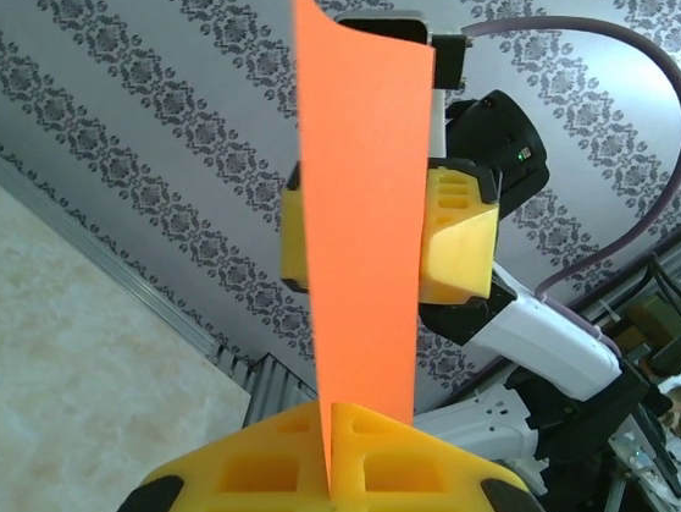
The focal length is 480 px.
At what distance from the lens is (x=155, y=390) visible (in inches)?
22.20

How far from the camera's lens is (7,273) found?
514mm

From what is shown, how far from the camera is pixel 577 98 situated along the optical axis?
66.2 centimetres

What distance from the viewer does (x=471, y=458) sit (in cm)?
6.9

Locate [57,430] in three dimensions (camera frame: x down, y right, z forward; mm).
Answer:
(163, -264, 439)

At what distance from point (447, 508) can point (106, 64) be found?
0.746m

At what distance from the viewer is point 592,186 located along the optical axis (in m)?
0.707

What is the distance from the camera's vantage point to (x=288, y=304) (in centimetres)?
77.8

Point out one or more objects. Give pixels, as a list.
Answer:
- sheet [366, 198]

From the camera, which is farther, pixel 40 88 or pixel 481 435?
pixel 40 88

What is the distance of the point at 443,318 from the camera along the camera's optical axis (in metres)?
0.347

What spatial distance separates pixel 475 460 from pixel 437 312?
277 mm

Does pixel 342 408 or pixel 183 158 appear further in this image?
pixel 183 158

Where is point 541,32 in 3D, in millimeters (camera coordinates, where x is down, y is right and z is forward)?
(-295, 265, 633)

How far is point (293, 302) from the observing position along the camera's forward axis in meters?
0.776

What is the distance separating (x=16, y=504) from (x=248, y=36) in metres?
0.572

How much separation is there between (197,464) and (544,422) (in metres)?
0.444
